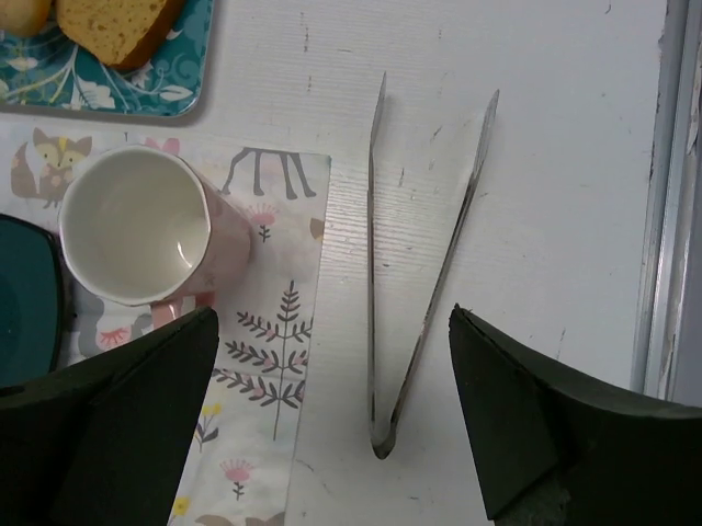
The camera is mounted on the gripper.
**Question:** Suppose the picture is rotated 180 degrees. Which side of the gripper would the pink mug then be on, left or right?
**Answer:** right

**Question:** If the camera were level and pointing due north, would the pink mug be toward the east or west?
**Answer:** west

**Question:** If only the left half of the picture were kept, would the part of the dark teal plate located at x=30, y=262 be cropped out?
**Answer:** no

